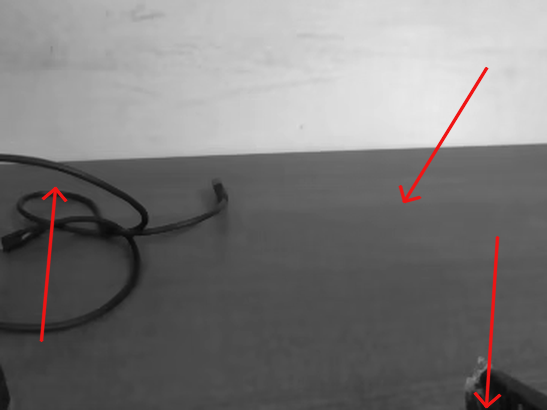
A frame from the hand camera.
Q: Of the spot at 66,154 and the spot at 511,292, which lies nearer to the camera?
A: The spot at 511,292 is nearer.
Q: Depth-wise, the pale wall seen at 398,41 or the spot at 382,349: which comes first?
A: The spot at 382,349 is closest.
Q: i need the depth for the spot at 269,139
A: It's roughly 635mm from the lens.
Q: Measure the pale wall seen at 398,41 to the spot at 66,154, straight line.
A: It comes to 436mm.
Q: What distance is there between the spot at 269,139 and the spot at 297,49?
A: About 116mm.
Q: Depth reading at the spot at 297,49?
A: That's 586mm.
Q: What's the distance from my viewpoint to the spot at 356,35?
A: Roughly 587mm from the viewpoint.
